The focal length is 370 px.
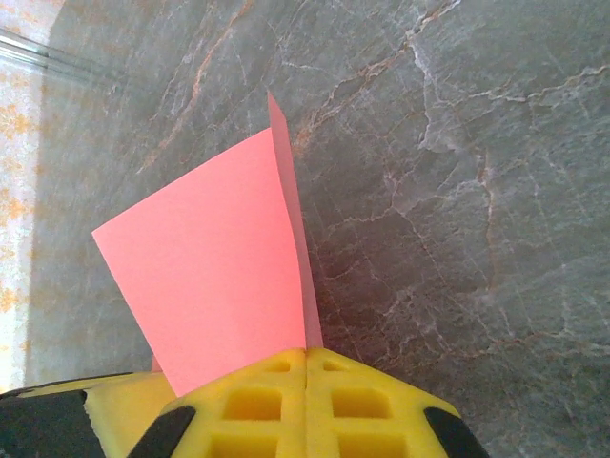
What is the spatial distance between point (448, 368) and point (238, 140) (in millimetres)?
152

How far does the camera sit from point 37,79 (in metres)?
0.62

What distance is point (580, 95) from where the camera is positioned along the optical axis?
3.88 inches

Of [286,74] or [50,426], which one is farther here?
[286,74]

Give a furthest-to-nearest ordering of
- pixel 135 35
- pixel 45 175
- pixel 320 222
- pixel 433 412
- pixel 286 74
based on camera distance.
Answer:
pixel 45 175 → pixel 135 35 → pixel 286 74 → pixel 320 222 → pixel 433 412

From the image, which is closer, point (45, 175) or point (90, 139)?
point (90, 139)

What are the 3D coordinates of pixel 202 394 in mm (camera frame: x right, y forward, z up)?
(-19, 68, -31)

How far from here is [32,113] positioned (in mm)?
617

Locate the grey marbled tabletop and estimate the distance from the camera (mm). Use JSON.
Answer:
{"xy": [457, 191], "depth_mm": 120}

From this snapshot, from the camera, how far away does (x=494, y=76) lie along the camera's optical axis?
0.11 metres

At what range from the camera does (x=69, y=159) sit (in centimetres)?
44.9

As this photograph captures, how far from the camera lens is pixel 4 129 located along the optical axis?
58.8cm

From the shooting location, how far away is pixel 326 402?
2.58 inches

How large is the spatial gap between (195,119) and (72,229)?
270mm

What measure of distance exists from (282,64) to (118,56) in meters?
0.25

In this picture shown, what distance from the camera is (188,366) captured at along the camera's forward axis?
14.0 centimetres

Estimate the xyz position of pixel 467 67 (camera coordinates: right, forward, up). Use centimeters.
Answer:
(5.2, 12.0, 5.2)

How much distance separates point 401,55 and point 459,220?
0.216ft
